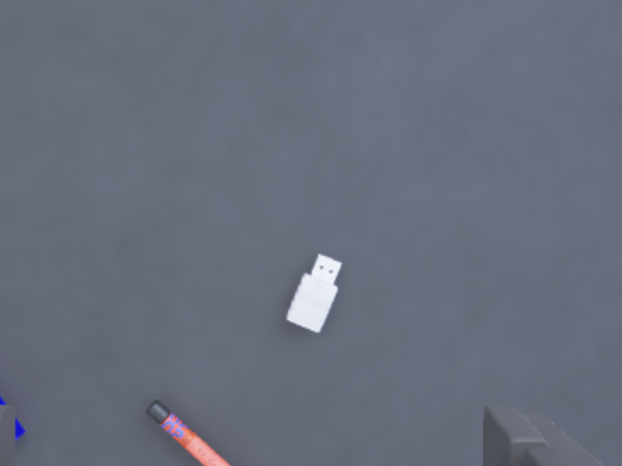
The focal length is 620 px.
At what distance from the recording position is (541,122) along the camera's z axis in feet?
1.051

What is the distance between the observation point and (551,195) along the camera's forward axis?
12.72 inches

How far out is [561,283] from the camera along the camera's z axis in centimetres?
32.6

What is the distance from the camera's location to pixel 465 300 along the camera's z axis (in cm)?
32.4

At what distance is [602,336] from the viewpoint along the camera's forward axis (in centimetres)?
32.9

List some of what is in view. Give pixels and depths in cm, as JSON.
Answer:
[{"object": "plug", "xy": [314, 295], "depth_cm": 31.2}]

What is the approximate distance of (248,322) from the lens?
1.049 feet

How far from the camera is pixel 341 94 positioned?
1.033 feet
